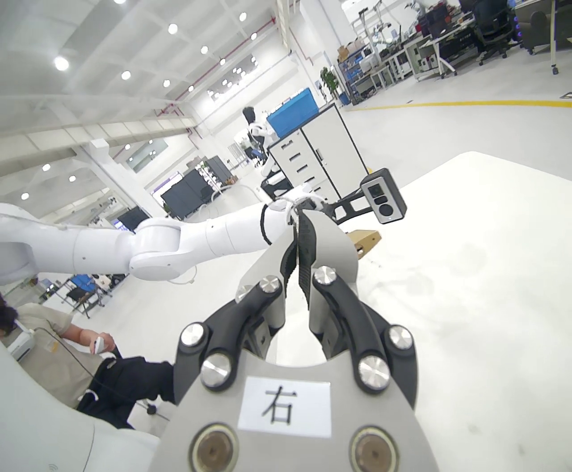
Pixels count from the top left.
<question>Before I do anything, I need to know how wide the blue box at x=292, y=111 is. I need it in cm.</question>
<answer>About 23.5 centimetres</answer>
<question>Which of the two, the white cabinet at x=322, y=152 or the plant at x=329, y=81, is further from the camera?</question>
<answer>The plant</answer>
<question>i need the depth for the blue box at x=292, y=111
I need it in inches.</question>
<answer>About 74.2 inches</answer>
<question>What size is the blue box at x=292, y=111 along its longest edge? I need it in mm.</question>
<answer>About 447 millimetres</answer>
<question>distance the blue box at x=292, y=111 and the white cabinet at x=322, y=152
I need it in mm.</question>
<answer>About 453 millimetres</answer>
